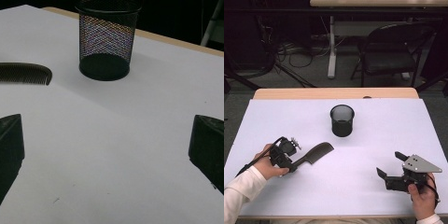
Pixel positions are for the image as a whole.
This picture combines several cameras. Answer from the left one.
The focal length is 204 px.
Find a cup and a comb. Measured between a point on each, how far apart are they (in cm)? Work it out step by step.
Cup: at (106, 39), depth ~ 26.6 cm
Comb: at (15, 71), depth ~ 31.4 cm
Gap in the image plane ~ 14.0 cm
Depth gap = 31.4 - 26.6 = 4.8 cm
Distance = sqrt(gap in the image plane**2 + depth gap**2) = sqrt(14.0**2 + 4.8**2) = 14.8 cm
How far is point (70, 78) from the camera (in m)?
0.31
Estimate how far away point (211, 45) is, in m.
1.60
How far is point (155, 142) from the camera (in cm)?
21.8
